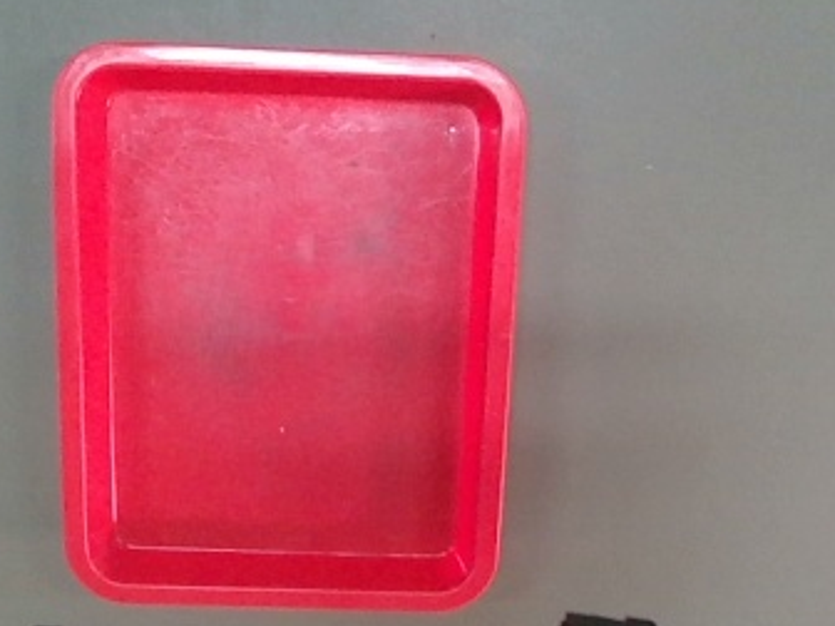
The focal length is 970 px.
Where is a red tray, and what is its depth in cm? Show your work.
Pixel: (289, 222)
Edges: (275, 605), (292, 52)
Apparent size = √((292 - 275)² + (605 - 52)²) = 553 px
Actual size ≈ 32.8 cm
Depth = focal length · actual size / apparent size = 970 · 32.8 / 553 = 57.5 cm
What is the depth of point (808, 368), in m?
0.60
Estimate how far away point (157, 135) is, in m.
0.56
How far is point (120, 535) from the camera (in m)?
0.61
